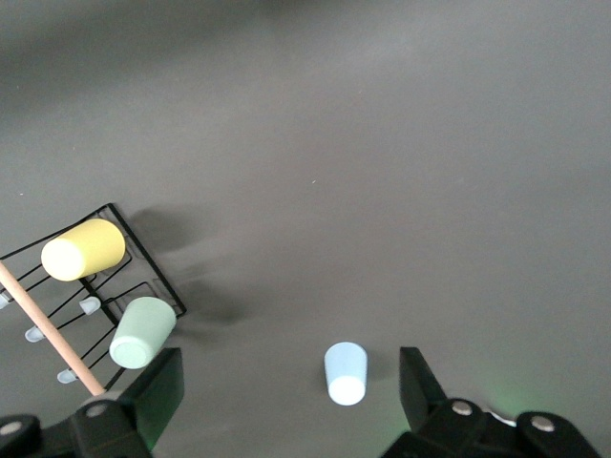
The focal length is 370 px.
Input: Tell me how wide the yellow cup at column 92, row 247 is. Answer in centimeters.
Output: 6.2
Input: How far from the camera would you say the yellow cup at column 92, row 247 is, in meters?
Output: 0.485
